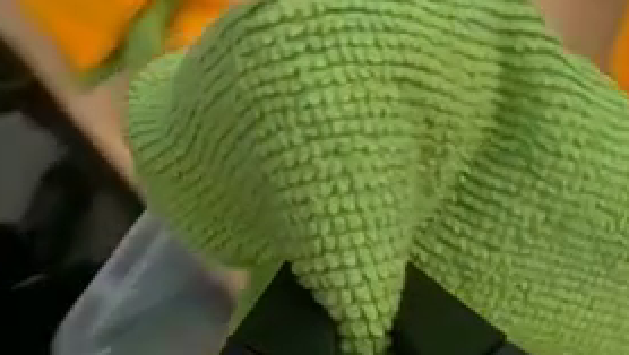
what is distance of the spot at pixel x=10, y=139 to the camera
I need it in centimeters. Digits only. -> 147
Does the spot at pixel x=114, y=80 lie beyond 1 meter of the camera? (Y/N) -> N.
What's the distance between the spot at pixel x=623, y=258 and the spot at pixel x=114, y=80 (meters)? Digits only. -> 0.38
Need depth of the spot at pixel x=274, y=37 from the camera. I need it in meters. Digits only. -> 0.09
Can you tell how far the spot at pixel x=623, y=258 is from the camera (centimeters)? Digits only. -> 12
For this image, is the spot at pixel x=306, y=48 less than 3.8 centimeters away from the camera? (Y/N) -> N.
